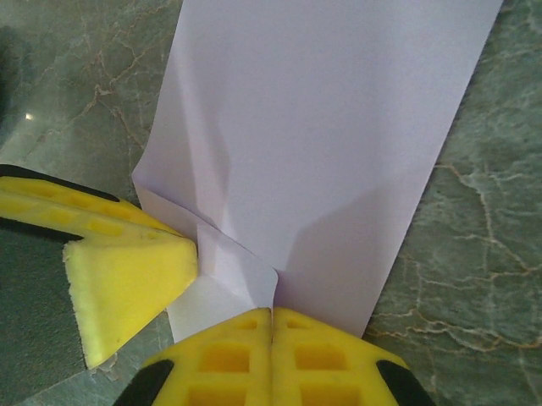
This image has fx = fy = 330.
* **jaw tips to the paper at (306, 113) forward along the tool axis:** 2.2 cm
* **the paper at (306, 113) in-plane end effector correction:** Right 0.8 cm / up 5.4 cm
